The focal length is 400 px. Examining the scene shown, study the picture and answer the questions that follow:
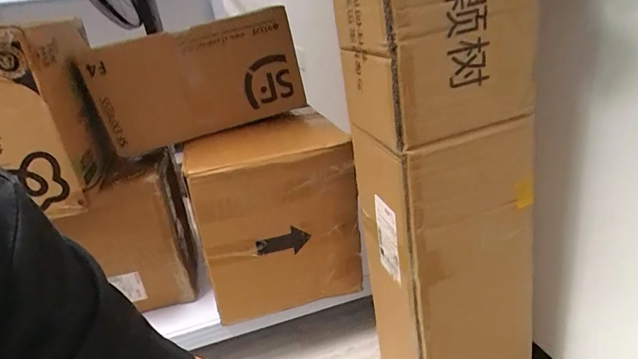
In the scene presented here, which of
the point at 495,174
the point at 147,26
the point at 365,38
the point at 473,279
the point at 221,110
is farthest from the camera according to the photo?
the point at 147,26

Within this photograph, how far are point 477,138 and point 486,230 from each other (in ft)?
0.454

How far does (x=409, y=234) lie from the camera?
52.1 centimetres

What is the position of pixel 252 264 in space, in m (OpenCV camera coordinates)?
(-0.153, 0.196, 0.915)

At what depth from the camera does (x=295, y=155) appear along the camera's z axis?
0.713 metres

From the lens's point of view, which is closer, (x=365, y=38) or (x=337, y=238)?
(x=365, y=38)

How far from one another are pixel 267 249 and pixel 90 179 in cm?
34.7

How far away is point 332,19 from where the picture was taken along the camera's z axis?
621 millimetres

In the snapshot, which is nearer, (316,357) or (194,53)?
(194,53)

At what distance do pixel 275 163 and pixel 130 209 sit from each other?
322 mm

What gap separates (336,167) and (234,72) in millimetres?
296

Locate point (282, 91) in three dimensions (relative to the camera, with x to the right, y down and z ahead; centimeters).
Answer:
(-7.6, -18.6, 83.8)

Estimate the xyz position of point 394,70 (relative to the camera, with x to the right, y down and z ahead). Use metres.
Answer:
(0.083, -0.119, 0.435)

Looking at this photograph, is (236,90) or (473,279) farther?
(236,90)

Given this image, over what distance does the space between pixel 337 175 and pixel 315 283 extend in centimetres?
26.7

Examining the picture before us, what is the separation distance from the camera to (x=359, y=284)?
84.6cm

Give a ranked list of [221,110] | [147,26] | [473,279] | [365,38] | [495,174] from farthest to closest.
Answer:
[147,26] > [221,110] > [473,279] > [495,174] > [365,38]

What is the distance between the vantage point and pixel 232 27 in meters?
0.761

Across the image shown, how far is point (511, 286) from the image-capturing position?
610mm

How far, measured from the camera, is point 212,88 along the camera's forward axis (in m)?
0.851

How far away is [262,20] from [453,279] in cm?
57.1

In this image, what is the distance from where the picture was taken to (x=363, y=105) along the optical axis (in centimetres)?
57.7

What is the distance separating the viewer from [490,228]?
55.8cm
